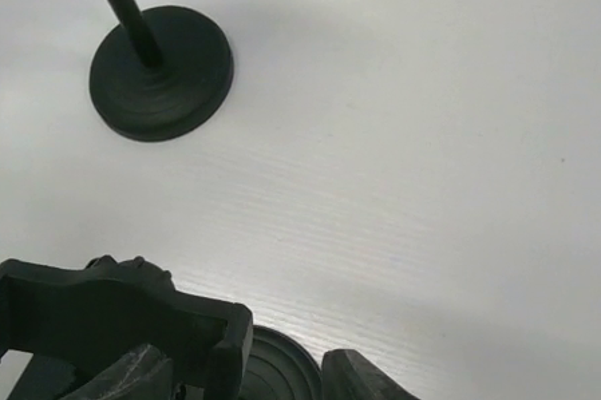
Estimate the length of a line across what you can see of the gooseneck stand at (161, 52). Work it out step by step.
Physical size ≈ 10.7 cm
Endpoints: (95, 53), (230, 52)
Apparent size = √((230 − 95)² + (53 − 52)²) = 135 px
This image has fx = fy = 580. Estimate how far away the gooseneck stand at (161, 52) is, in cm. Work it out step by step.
Depth = focal length × physical size / apparent size = 580 × 10.7 / 135 = 46.0 cm
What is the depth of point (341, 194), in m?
0.389
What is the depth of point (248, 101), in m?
0.424
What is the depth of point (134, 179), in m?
0.424
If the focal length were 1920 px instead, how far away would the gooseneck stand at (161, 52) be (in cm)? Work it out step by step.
Depth = focal length × physical size / apparent size = 1920 × 10.7 / 135 = 152.2 cm
